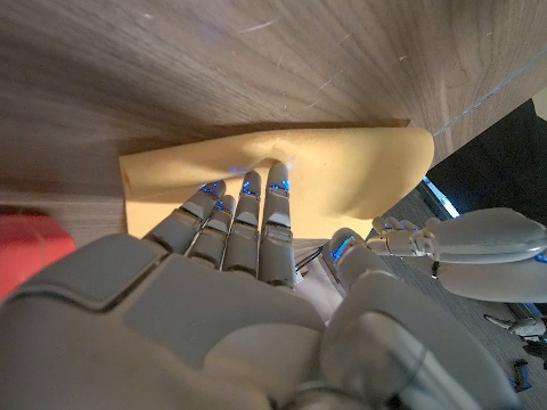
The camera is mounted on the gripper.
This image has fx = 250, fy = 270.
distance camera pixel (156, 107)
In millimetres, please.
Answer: Around 98 millimetres.
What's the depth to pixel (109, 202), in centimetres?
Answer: The depth is 12.7 centimetres.
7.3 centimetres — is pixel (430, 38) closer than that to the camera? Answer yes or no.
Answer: no
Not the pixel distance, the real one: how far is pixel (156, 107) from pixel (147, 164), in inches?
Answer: Around 1.1 inches, point to point.
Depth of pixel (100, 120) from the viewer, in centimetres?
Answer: 9.0 centimetres, roughly.
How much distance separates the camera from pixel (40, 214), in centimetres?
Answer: About 11.0 centimetres from the camera.
